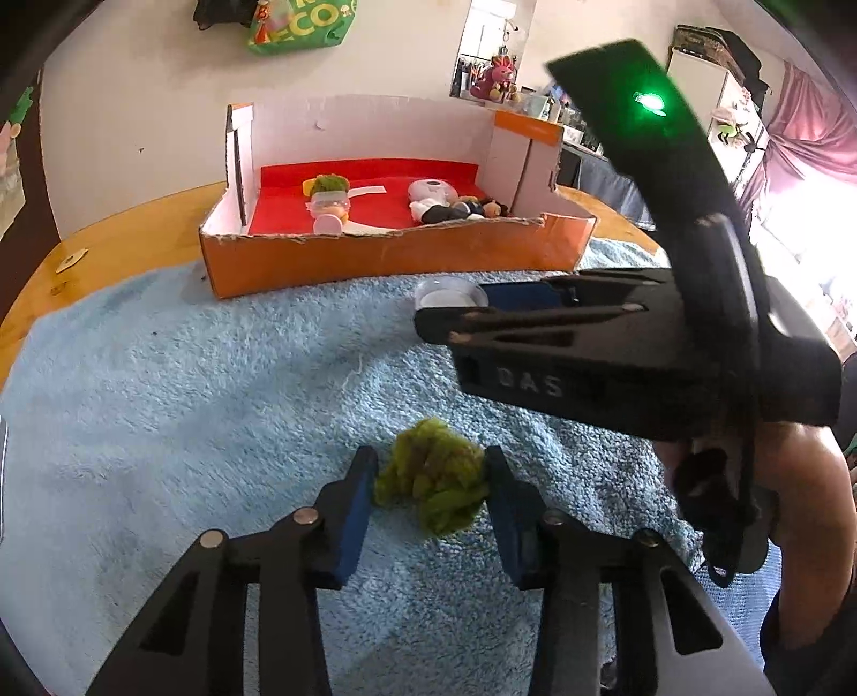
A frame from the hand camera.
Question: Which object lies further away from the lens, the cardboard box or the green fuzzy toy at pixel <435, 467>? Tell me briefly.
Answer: The cardboard box lies farther out.

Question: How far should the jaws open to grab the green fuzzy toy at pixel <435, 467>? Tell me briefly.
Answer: Around 0.034 m, I'd say.

